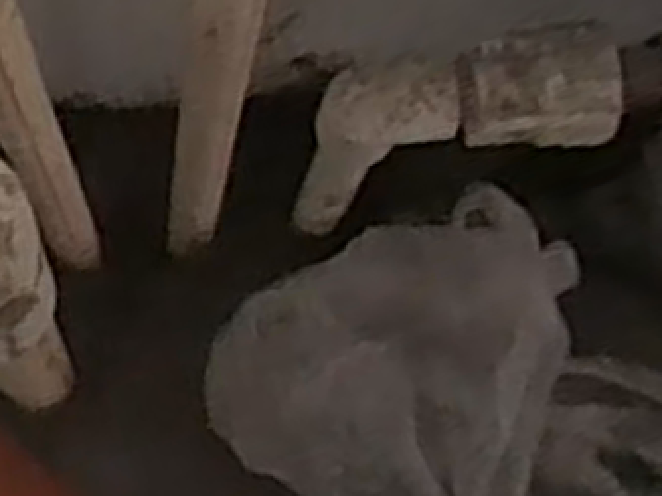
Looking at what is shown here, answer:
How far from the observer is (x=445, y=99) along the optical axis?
46.5cm

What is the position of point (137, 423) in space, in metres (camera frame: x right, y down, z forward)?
(-0.093, 0.085, 0.668)

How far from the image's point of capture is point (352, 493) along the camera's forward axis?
583 mm

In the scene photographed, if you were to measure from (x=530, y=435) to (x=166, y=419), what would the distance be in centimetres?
18.0

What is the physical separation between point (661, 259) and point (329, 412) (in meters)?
0.172

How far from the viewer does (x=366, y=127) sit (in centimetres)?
46.5

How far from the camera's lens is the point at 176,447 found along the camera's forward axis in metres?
0.671

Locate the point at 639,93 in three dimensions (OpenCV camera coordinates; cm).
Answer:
(10.3, -5.3, 49.3)

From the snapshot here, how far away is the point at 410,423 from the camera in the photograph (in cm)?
58.1

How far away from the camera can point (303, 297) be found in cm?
57.1

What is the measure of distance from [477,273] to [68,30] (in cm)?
18.7

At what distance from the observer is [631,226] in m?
0.660

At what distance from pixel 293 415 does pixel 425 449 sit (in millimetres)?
58

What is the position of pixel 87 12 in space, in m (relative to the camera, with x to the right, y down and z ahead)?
(-0.093, -0.090, 0.522)

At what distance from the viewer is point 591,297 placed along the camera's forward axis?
702mm

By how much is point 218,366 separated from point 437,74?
0.190 metres

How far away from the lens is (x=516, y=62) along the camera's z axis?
1.520ft
